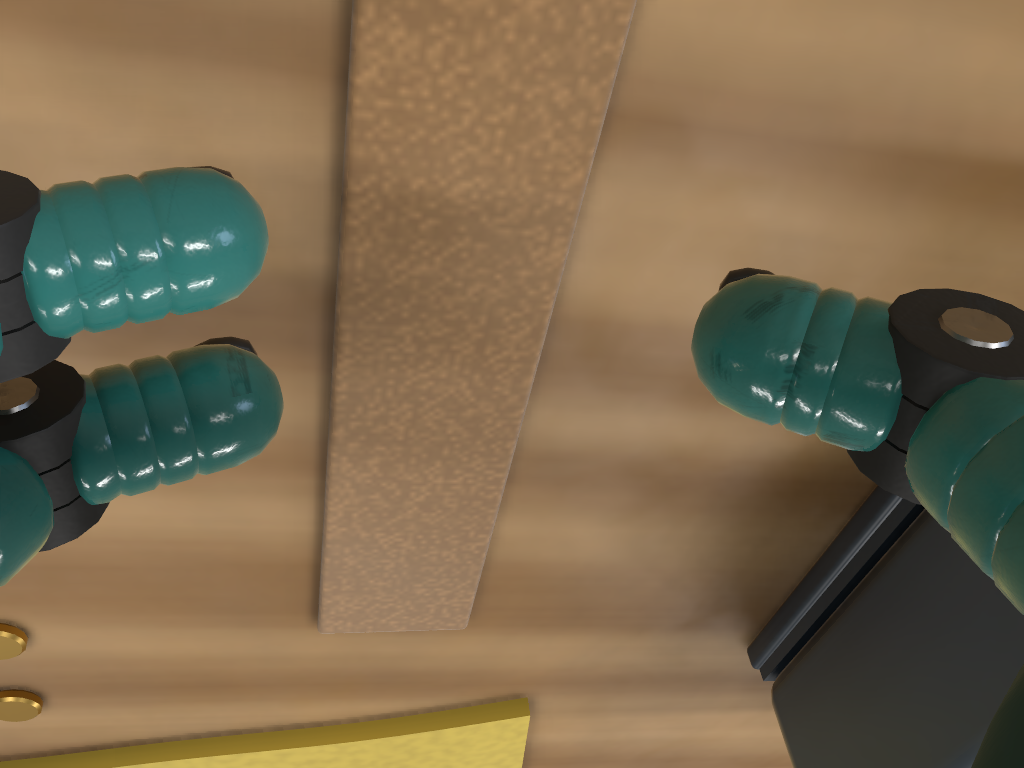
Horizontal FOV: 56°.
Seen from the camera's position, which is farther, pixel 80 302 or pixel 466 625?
pixel 466 625

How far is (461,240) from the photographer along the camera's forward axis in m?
0.163

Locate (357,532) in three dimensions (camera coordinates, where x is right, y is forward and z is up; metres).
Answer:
(-0.036, 0.221, -0.034)

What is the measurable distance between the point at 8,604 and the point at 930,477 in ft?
0.703

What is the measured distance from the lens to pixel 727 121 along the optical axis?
6.22 inches

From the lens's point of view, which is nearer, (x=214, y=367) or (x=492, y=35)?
(x=214, y=367)

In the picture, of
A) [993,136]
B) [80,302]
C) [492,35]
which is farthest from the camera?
[993,136]

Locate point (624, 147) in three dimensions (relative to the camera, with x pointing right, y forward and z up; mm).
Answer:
(19, 159, 39)

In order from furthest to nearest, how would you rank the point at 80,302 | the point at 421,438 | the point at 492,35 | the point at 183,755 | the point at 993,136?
1. the point at 183,755
2. the point at 421,438
3. the point at 993,136
4. the point at 492,35
5. the point at 80,302

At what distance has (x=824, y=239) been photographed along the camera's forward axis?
0.180m

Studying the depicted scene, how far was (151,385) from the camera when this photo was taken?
0.109 m

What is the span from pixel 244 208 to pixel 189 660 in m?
0.194

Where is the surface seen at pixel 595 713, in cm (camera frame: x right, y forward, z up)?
(2.8, 32.1, -11.0)

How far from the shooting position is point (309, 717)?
29.5 centimetres

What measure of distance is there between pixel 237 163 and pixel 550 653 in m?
0.185

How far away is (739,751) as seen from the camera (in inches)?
14.29

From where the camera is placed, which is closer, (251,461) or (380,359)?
(380,359)

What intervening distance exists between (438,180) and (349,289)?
2.7 cm

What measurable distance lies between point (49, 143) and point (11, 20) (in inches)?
0.76

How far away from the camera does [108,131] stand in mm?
145

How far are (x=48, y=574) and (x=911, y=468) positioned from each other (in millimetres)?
197

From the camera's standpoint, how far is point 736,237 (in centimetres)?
17.7

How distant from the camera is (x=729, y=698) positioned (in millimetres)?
326
